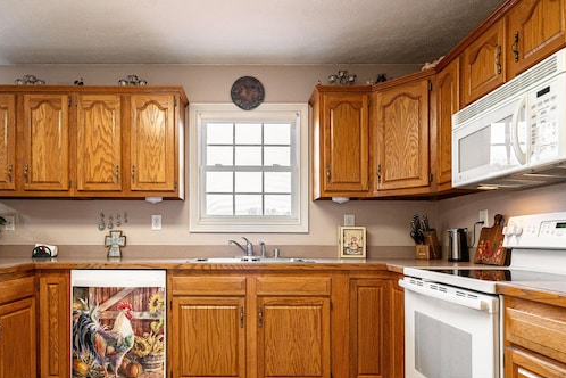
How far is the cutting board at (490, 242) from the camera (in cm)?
246.7
